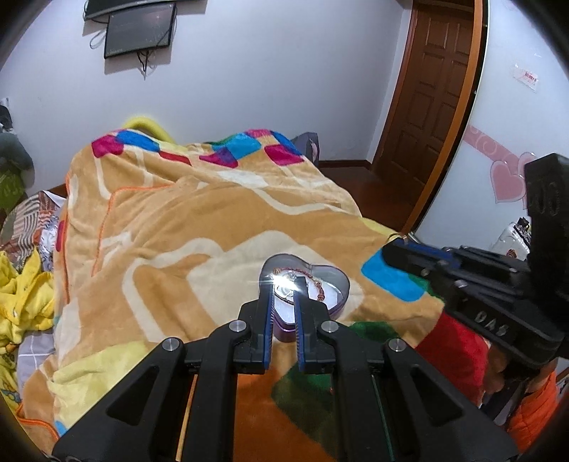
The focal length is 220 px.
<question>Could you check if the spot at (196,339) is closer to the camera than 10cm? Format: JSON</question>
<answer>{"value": false}</answer>
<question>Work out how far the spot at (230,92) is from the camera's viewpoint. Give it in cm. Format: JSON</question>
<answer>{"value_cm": 115}</answer>
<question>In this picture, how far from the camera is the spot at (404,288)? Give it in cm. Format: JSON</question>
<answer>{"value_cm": 26}</answer>
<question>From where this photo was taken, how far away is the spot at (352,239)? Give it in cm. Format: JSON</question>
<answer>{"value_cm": 33}</answer>
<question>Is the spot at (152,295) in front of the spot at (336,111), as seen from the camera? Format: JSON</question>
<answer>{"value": true}</answer>
